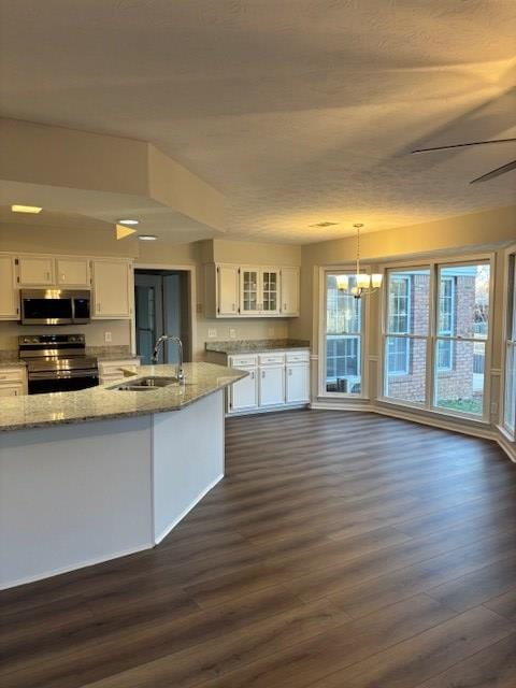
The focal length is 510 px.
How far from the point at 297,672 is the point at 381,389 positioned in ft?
18.1

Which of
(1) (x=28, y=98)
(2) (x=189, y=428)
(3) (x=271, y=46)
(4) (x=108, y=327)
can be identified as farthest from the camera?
(4) (x=108, y=327)

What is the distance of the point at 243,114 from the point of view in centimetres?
269

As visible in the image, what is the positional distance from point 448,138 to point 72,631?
11.0ft

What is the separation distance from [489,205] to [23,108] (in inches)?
167

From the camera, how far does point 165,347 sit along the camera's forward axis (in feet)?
28.1

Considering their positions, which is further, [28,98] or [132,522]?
[132,522]

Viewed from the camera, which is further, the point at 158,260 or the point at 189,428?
the point at 158,260

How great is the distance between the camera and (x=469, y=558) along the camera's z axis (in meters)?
3.04

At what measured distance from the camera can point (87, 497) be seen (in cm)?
300

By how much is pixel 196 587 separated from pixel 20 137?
2.63 metres

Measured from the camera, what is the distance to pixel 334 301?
766 cm

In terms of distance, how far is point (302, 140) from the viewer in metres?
3.09

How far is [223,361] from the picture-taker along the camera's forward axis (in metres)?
6.99

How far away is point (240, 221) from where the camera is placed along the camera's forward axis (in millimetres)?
5715

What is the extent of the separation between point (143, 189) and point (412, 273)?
4.75 m

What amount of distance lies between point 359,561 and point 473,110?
2599mm

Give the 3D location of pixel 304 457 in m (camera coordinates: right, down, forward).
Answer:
(0.47, 1.13, 5.10)

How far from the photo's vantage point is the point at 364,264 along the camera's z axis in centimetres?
727

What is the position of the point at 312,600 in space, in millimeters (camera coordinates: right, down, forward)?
(280, 1323, 2629)

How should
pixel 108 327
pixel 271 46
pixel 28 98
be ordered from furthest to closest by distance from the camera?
pixel 108 327
pixel 28 98
pixel 271 46

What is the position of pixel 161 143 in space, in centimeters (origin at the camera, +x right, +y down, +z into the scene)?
(-59, -123, 312)
